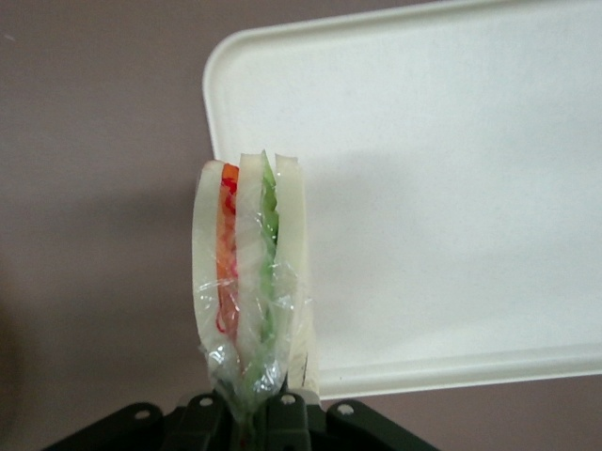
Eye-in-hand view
<question>whether the spot at pixel (138, 272) is farther from the viewer than the sandwich at (249, 283)
(A) No (B) Yes</question>
<answer>B</answer>
<question>whether the spot at pixel (578, 358) is farther from the viewer than the spot at pixel (472, 57)
(A) No (B) Yes</question>
<answer>B</answer>
<question>Tell me the distance from the viewpoint to the tray at (451, 188).
(A) 12.9 cm (B) 51.2 cm (C) 25.7 cm</question>
<answer>C</answer>
<question>How far is the sandwich at (249, 283) from the tray at (451, 188)?
(A) 33.6 cm (B) 18.4 cm</question>
<answer>B</answer>
<question>What's the length of the vector from the spot at pixel (578, 358) to the spot at pixel (138, 272)?
(A) 71.4 cm (B) 34.9 cm</question>
<answer>B</answer>
<question>If I drew a straight line from the spot at pixel (451, 267) to the spot at pixel (312, 103), how long would it be?
(A) 10.9 cm (B) 15.5 cm (C) 22.0 cm</question>
<answer>B</answer>
